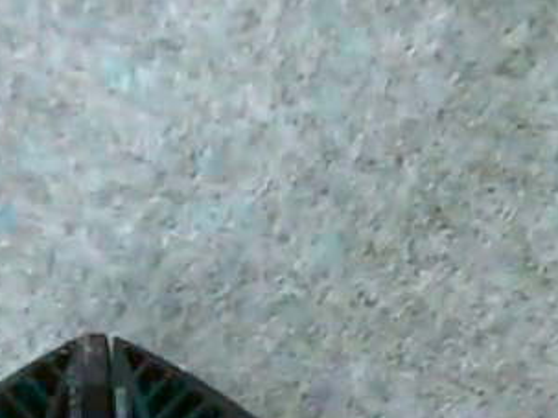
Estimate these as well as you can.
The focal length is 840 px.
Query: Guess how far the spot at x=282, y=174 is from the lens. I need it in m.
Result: 0.139 m.
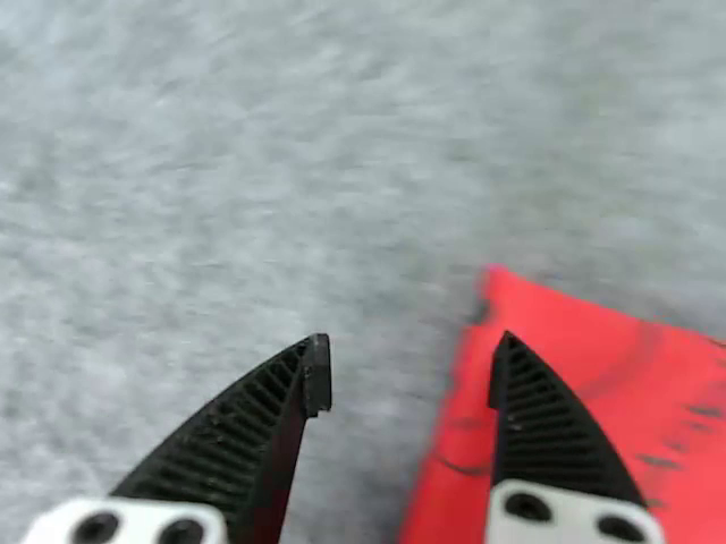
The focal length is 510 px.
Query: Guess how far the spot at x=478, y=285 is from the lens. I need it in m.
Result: 0.162 m.
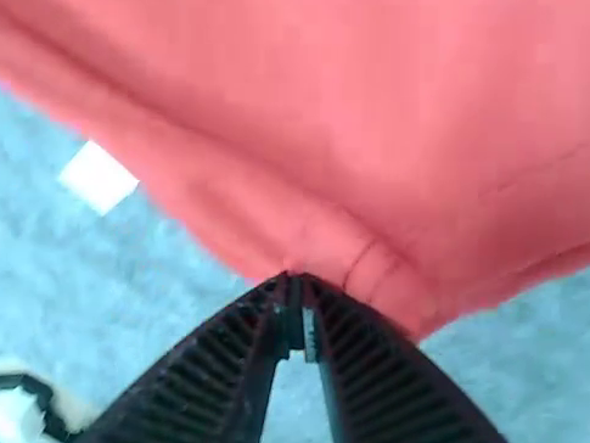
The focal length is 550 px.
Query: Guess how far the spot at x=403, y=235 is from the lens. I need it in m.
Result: 0.141 m.
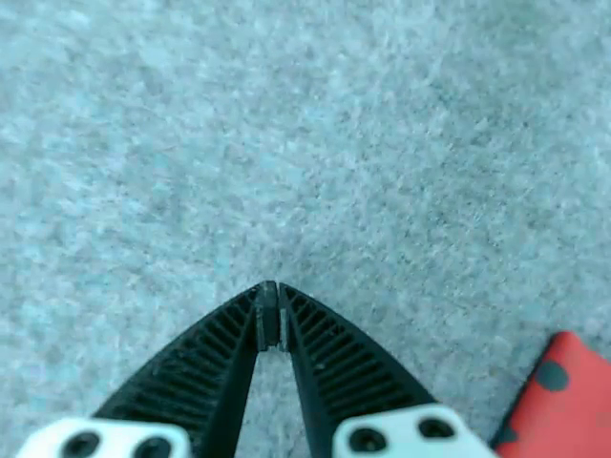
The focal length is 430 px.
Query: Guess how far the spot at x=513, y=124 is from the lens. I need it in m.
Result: 0.144 m.
